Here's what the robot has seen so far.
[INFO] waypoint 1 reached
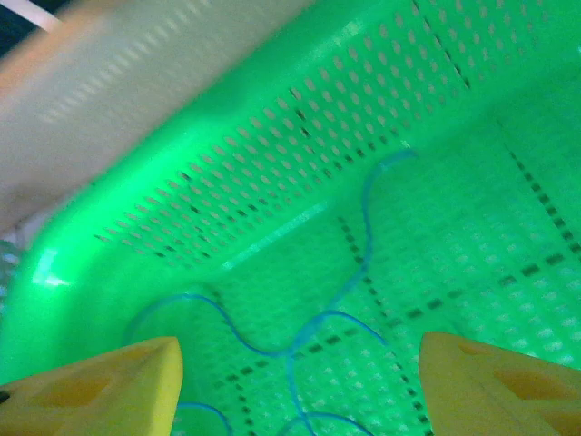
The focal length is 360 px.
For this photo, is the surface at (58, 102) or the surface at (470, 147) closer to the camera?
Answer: the surface at (470, 147)
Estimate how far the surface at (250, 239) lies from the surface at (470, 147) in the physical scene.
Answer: 13.7 cm
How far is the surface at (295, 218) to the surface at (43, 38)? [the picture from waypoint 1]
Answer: 17.4 cm
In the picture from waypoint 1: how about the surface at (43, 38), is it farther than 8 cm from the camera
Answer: yes
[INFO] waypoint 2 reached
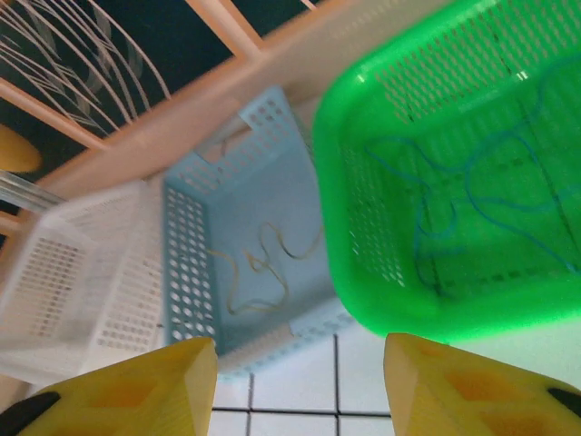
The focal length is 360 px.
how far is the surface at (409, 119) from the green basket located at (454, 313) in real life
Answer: 23.0 cm
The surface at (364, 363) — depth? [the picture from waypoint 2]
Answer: 31.6 cm
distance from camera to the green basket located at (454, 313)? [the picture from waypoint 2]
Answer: 20.8 cm
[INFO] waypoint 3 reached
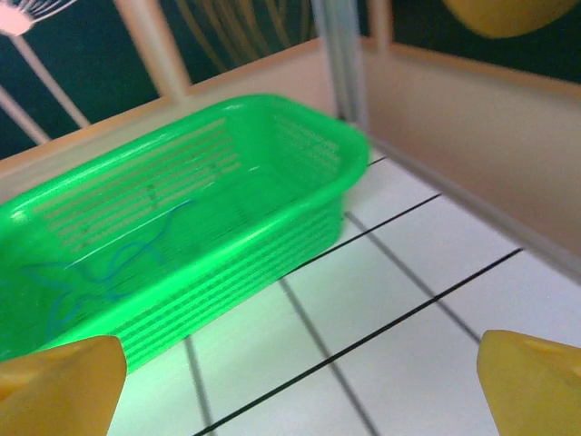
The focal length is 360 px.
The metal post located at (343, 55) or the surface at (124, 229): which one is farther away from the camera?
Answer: the metal post located at (343, 55)
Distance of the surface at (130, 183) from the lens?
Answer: 43.5 cm
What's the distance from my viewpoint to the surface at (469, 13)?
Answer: 34.2 cm
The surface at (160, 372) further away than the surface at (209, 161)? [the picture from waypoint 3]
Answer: no
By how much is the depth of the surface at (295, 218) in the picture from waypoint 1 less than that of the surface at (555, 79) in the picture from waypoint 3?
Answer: 7.2 cm
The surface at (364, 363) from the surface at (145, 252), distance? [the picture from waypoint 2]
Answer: 30.6 cm
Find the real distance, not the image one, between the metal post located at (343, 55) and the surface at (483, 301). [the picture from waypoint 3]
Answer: 41.5 cm
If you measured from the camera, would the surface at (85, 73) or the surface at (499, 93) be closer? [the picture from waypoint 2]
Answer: the surface at (499, 93)
